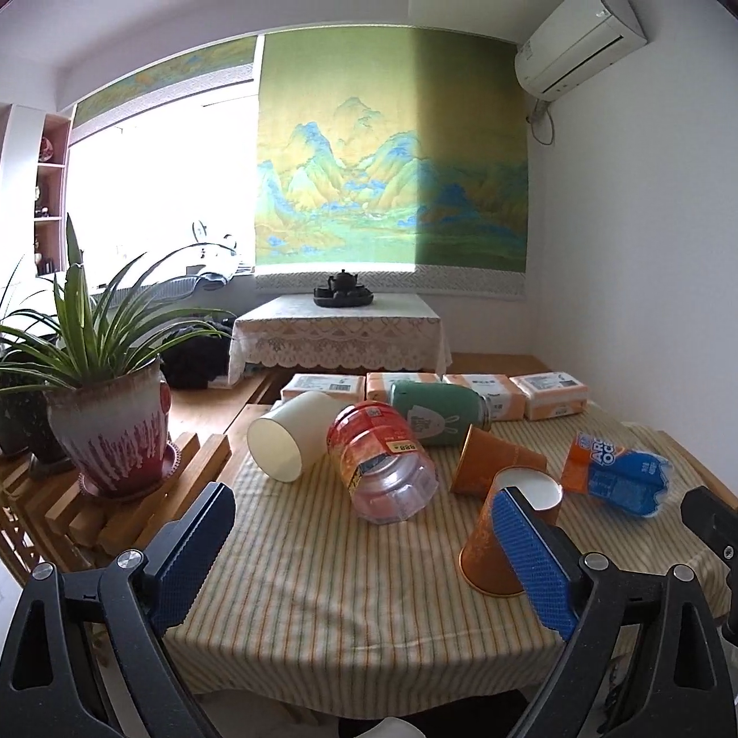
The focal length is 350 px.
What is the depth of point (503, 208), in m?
1.595
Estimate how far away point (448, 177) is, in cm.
154.4
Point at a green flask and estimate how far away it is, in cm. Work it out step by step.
Location: (439, 413)
Endpoints: (440, 383), (440, 445)
Size in the image = 445 − 383 = 62 px
Real size ≈ 7.4 cm
Depth = focal length × real size / size in the image = 350 × 7.4 / 62 = 41.8 cm
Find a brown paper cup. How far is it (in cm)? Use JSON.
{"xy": [486, 455], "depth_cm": 30.7}
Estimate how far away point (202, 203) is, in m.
2.053
